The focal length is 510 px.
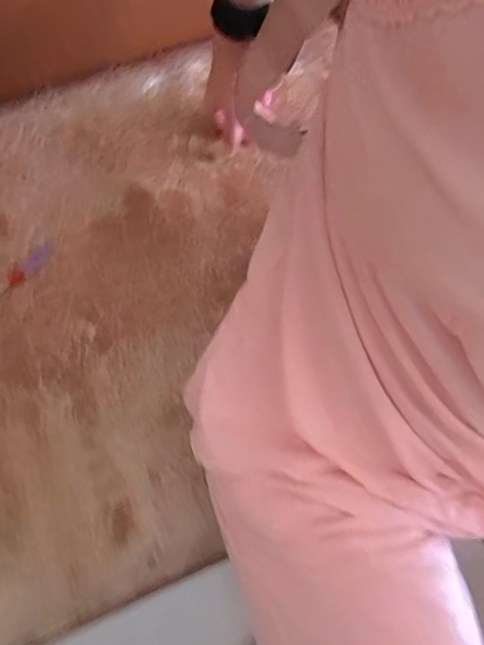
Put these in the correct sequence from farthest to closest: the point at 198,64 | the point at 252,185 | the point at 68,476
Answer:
the point at 198,64 > the point at 252,185 > the point at 68,476

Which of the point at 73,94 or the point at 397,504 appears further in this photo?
the point at 73,94

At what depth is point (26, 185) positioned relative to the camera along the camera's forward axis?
0.571 meters

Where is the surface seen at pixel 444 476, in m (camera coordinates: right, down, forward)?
(0.137, 0.104, 0.370)

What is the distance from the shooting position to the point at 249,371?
35.3 centimetres

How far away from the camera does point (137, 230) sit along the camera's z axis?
553mm

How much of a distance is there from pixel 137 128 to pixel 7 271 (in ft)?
0.765

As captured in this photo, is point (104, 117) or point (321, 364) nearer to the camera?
point (321, 364)

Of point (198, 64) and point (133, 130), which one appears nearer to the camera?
point (133, 130)

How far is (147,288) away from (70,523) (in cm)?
23.0

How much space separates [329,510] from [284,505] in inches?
1.16

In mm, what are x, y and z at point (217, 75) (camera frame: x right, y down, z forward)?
(-27, -276, 554)

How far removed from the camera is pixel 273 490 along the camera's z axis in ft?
1.169

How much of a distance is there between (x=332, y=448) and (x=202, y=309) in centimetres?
22.0

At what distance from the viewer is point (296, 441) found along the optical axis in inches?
13.99

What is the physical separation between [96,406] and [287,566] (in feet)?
0.742

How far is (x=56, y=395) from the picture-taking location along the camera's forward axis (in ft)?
1.576

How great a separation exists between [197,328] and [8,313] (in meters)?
0.191

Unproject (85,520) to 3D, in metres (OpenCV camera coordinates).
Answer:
(-0.133, 0.167, 0.442)

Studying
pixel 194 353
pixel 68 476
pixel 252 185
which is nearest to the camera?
pixel 68 476

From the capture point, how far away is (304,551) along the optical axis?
0.349 meters

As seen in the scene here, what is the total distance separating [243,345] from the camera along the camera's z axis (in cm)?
35.3

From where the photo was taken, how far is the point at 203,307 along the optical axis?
527 mm
